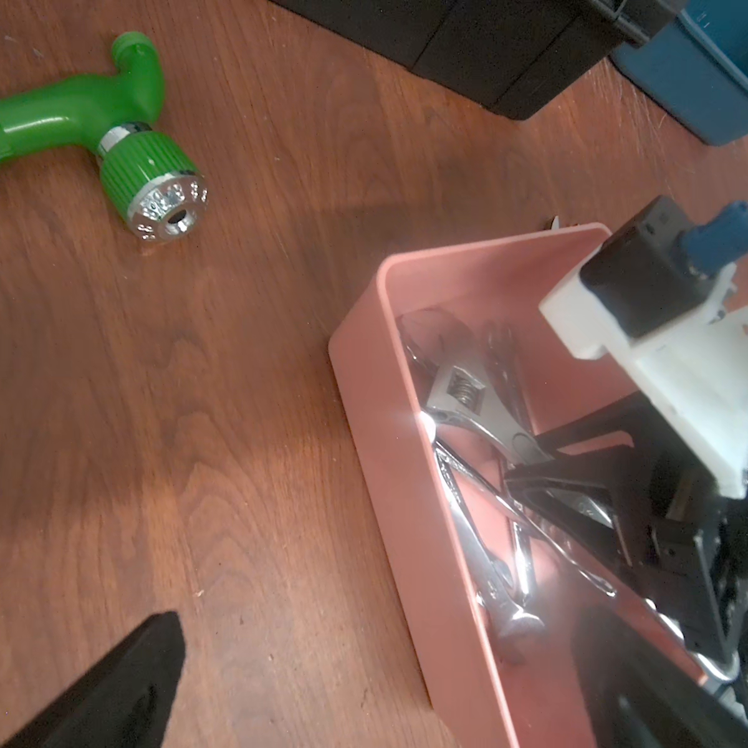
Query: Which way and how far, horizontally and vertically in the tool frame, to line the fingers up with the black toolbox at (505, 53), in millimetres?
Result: Move 78 mm to the right and 141 mm up.
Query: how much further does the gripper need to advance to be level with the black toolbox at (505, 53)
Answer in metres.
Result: Estimated 0.27 m.
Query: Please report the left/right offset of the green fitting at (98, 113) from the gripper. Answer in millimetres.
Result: About 120 mm to the left.
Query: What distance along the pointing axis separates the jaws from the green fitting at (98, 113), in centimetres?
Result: 14 cm or so.
